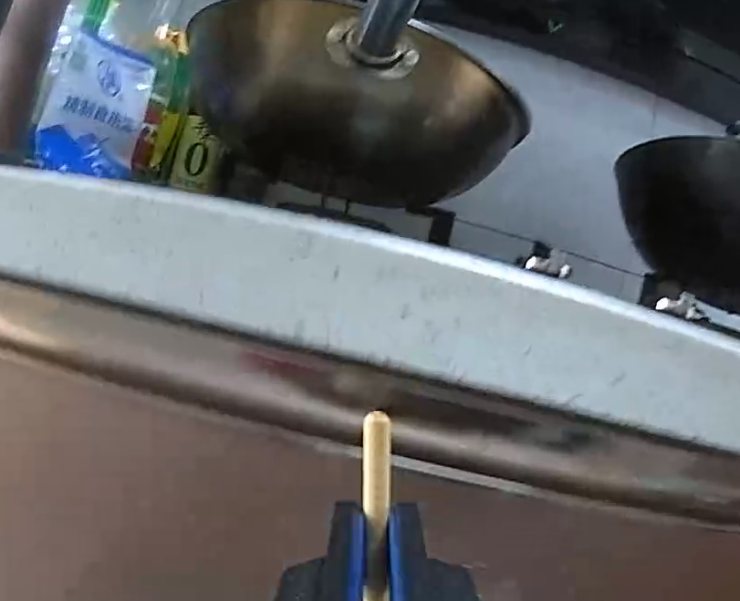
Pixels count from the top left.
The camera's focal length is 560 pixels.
Measure the straight-line distance from the surface at (672,345) to the surface at (719,315). Tell me briefly.
About 408 millimetres, straight-line.
i need the depth for the surface at (211,510)
Tell me briefly.
Depth: 215 millimetres.
The surface at (88,84) and the surface at (68,398): which is further from the camera? Answer in a sentence.
That would be the surface at (88,84).
I'd like to know which is nearer the camera: the surface at (719,315) or the surface at (311,489). Tell me briefly.
Going with the surface at (311,489).
